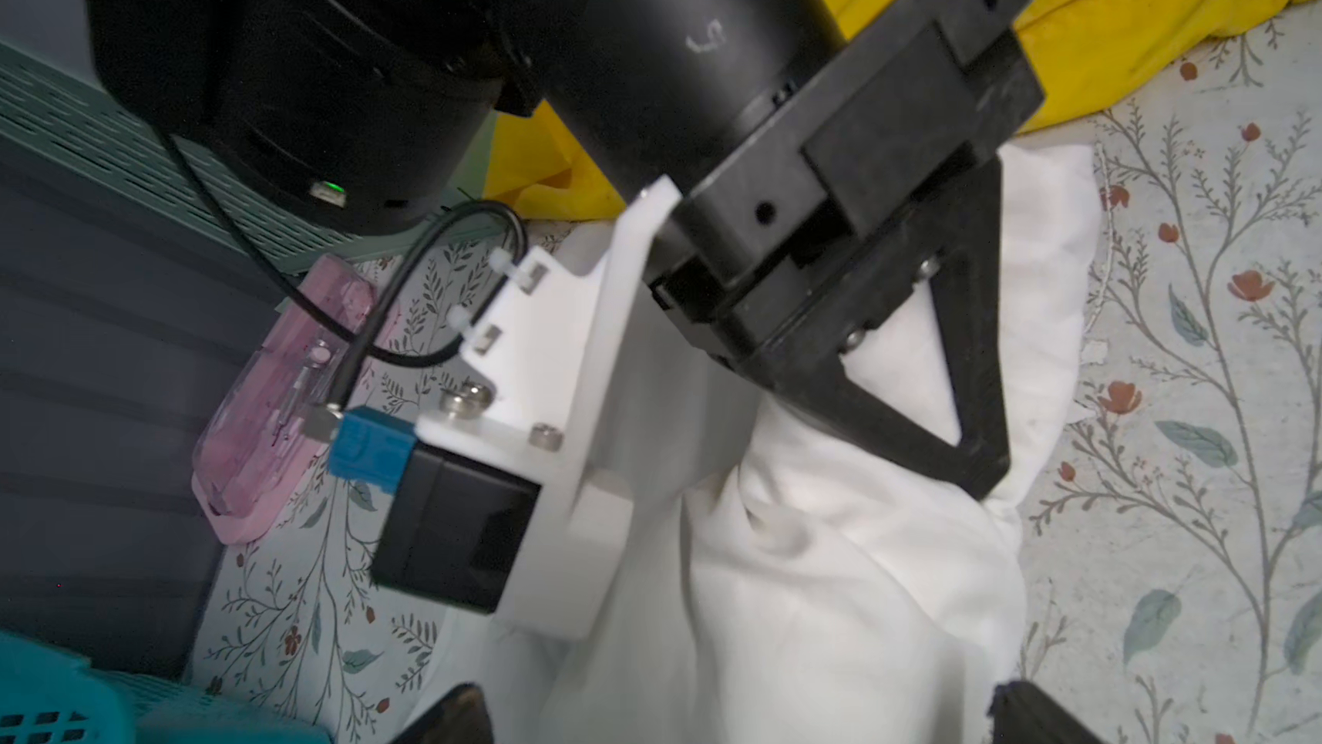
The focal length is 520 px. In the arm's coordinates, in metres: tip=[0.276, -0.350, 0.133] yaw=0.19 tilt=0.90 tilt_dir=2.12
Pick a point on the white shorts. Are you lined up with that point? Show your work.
White shorts: at (796, 634)
Where the gripper would land if lowered vertically: (765, 696)
Gap right in the picture ≈ 0.006 m
Gap up in the picture ≈ 0.011 m
Picture right, in the arm's axes = (cos(yaw), sin(yaw)) = (cos(0.19), sin(0.19)) = (0.982, 0.189)
Picture up, in the arm's axes = (-sin(yaw), cos(yaw)) = (-0.189, 0.982)
Move = gap right × picture right + gap up × picture up = 0.006 × (0.982, 0.189) + 0.011 × (-0.189, 0.982) = (0.004, 0.012) m
New position = tip + move = (0.276, -0.350) + (0.004, 0.012) = (0.280, -0.338) m
Distance to move = √(0.004² + 0.012²) = 0.013 m
Lined up (within 0.02 m)? 0.013 < 0.02, so yes
